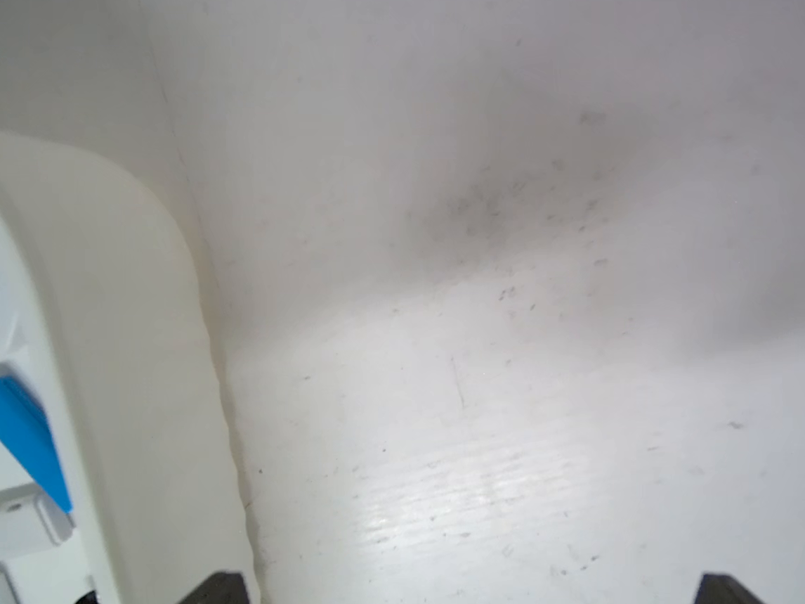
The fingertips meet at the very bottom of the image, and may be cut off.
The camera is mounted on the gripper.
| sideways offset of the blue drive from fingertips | Left by 16 cm. |
